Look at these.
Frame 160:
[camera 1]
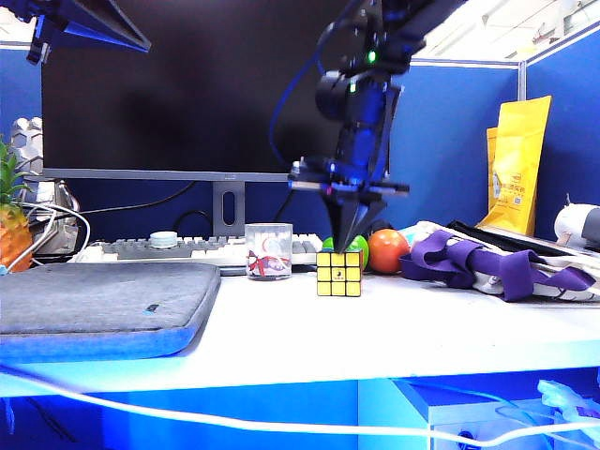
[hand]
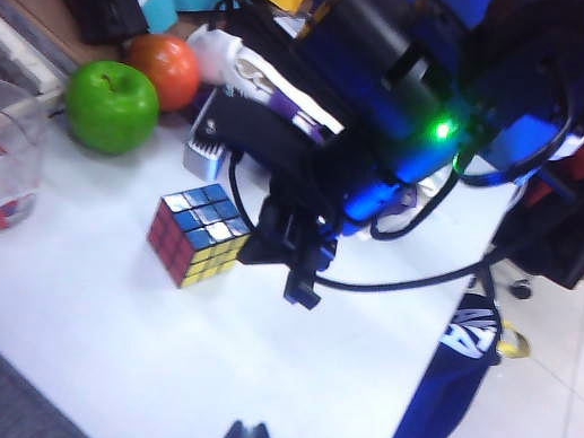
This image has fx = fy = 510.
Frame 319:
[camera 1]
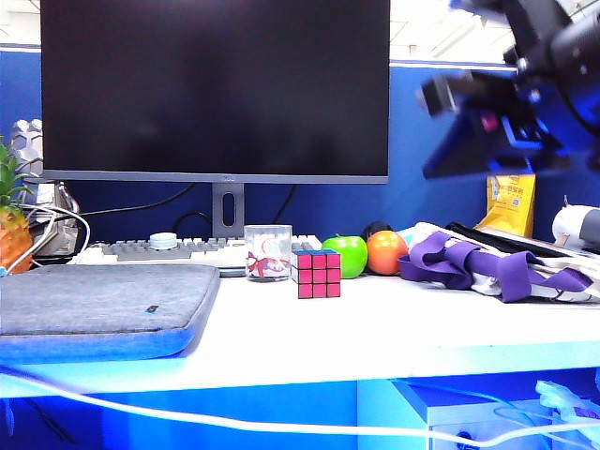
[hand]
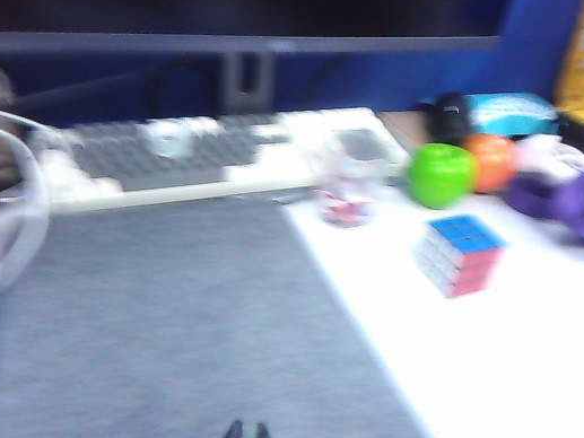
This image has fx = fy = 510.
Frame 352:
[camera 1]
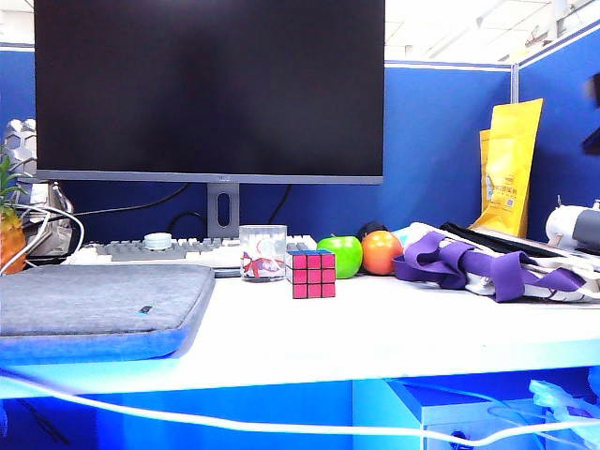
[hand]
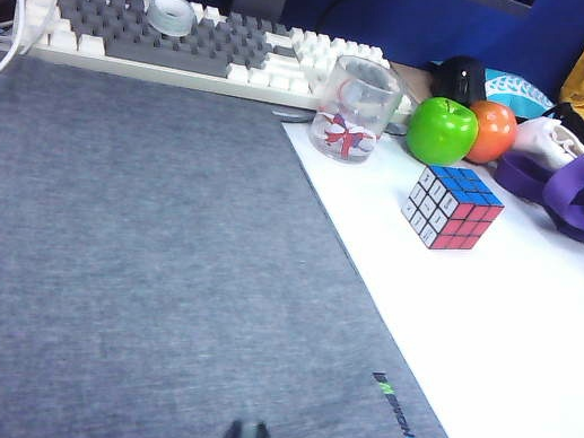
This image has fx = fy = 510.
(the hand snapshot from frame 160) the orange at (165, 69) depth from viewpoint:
500 mm.
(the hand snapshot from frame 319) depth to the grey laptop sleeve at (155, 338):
392 mm.
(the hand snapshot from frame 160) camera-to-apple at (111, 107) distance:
441 mm.
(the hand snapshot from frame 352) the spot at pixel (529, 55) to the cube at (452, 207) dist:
541 mm.
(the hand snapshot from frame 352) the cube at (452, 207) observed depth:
454 mm.
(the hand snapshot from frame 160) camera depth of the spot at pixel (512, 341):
1062 mm.
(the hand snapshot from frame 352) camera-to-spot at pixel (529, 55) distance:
855 mm.
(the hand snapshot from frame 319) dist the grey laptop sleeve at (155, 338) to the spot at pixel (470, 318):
285 mm.
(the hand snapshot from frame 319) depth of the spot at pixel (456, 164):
607 mm.
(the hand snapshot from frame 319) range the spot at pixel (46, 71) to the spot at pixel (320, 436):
515 mm.
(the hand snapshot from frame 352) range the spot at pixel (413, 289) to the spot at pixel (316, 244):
97 mm.
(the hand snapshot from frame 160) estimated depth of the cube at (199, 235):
401 mm.
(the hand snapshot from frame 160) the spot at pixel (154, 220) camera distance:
426 mm.
